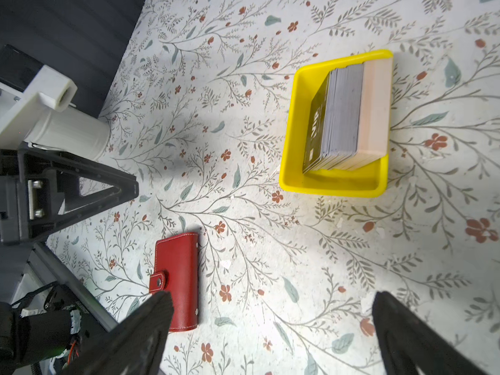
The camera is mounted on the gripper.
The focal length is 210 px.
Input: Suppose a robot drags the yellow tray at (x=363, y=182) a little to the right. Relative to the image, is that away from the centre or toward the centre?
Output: Away from the centre
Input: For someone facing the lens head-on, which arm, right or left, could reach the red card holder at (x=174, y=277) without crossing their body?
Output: Right
